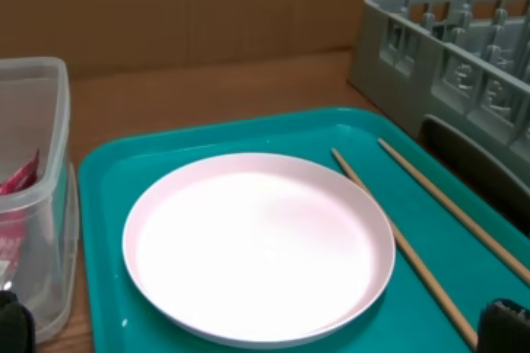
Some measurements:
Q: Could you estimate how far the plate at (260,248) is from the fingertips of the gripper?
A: Something like 25 centimetres.
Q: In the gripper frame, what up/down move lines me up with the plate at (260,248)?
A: It's 14 centimetres down.
